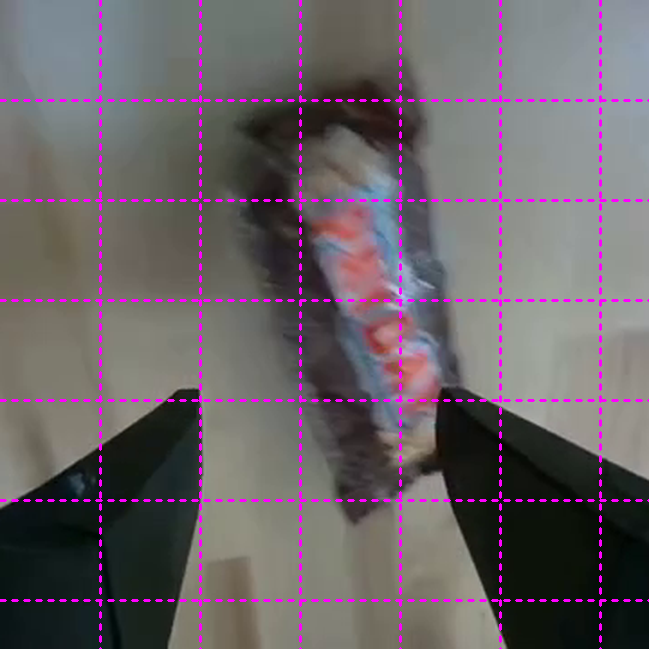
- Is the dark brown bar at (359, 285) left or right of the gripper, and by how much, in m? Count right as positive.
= 0.006
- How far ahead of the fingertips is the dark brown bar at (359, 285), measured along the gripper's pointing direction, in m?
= 0.024
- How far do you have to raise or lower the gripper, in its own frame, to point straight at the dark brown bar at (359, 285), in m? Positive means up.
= 0.019
